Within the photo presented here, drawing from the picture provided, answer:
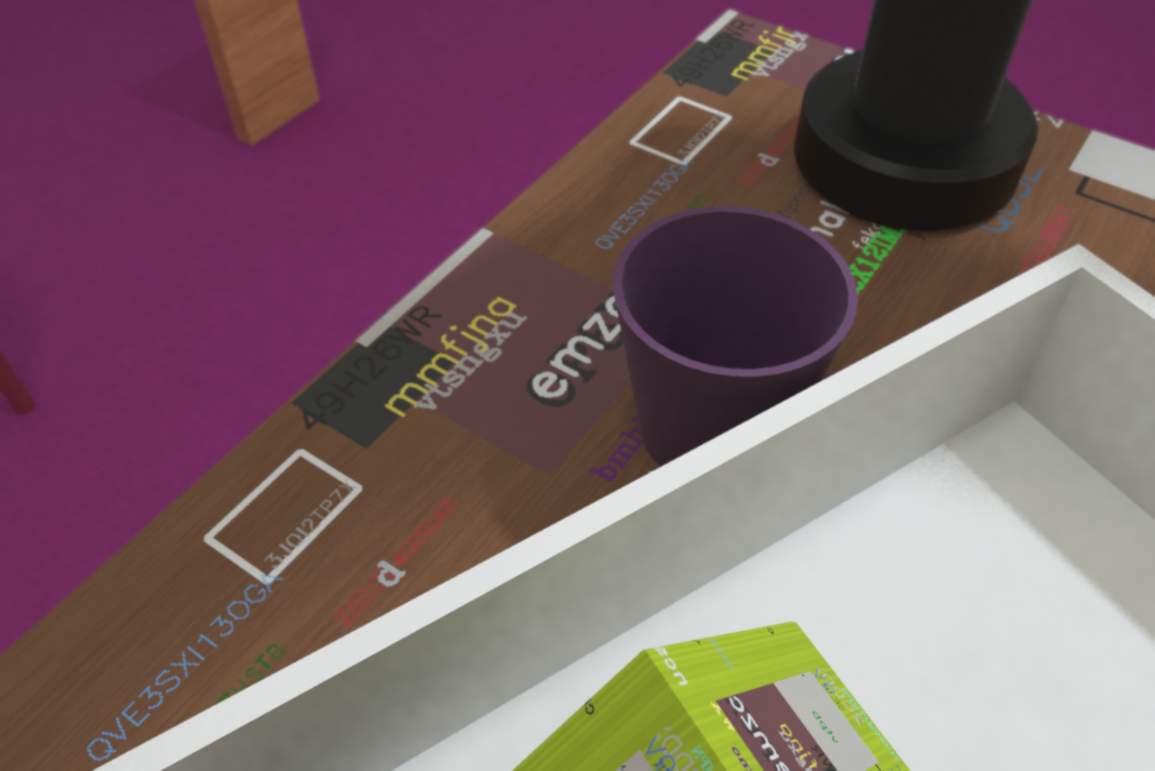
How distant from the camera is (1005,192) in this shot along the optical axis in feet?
1.533

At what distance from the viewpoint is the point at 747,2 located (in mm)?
2124

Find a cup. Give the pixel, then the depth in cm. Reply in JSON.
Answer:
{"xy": [727, 319], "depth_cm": 39.4}

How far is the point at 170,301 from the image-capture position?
1.559m

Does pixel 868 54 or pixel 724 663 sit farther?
pixel 868 54

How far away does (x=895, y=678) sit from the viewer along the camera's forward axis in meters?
0.328

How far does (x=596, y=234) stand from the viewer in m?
0.473

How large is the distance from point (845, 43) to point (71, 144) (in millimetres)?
1468

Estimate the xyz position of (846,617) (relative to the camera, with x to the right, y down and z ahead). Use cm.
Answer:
(9.0, 7.8, 34.2)

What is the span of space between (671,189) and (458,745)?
28.6cm

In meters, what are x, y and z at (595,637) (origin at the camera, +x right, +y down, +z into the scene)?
(0.006, 0.081, 0.328)

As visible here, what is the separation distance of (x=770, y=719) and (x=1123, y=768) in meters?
0.177

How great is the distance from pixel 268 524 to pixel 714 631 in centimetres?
16.4

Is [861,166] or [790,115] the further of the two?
[790,115]

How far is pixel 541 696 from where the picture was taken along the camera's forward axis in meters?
0.324

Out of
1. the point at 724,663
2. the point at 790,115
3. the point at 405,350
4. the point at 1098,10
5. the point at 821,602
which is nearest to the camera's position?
the point at 724,663

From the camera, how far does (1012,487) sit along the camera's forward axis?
1.233ft

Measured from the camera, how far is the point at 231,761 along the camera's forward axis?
25.3cm
